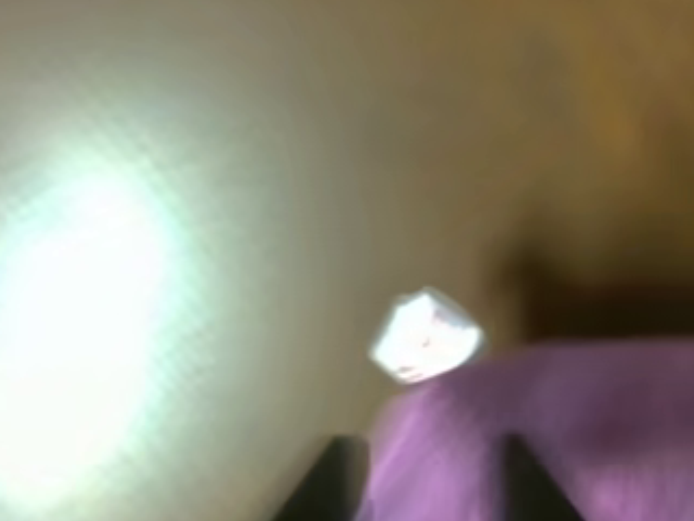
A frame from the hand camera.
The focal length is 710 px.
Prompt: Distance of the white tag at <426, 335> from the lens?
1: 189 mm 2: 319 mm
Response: 1

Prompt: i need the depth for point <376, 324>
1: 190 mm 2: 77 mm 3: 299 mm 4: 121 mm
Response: 1

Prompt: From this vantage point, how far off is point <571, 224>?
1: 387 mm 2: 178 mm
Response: 2

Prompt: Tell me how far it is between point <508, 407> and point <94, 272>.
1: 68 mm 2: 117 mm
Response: 2

